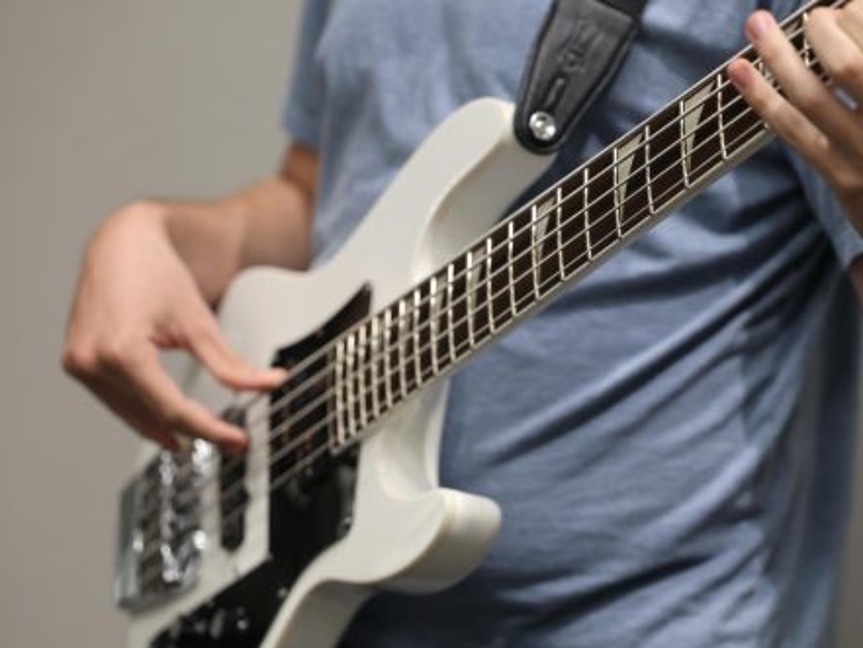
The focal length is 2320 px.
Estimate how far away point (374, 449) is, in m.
1.170
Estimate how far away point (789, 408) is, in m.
1.186
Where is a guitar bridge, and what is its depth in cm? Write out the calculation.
Location: (163, 527)
Opposite edges: (136, 609), (192, 441)
Size in the image = √((192 - 136)² + (609 - 441)²) = 177 px
Real size ≈ 10.3 cm
Depth = focal length × real size / size in the image = 2320 × 10.3 / 177 = 135.0 cm
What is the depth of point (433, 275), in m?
1.160
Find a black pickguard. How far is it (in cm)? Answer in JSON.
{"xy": [292, 541], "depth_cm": 121.5}
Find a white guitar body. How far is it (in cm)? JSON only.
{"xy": [388, 453], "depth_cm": 116.7}
